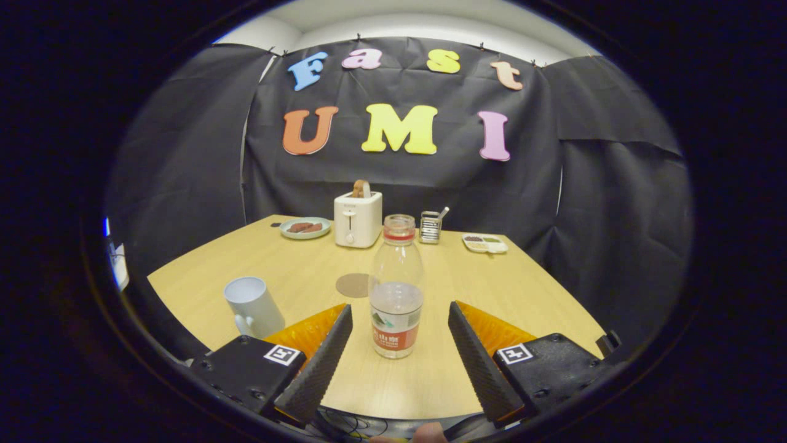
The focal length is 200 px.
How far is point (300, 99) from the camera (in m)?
0.837
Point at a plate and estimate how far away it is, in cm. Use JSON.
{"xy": [479, 242], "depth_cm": 69.4}
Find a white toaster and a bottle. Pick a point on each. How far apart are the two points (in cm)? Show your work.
White toaster: at (356, 211), depth ≈ 57.0 cm
Bottle: at (397, 268), depth ≈ 18.2 cm
Gap in the image plane ≈ 15.7 cm
Depth gap = 57.0 − 18.2 = 38.8 cm
Straight-line distance = √(gap in the image plane² + depth gap²) = √(15.7² + 38.8²) = 41.9 cm
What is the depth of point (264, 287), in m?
0.239
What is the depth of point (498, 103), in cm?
75.7
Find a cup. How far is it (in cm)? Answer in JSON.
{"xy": [247, 294], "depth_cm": 23.1}
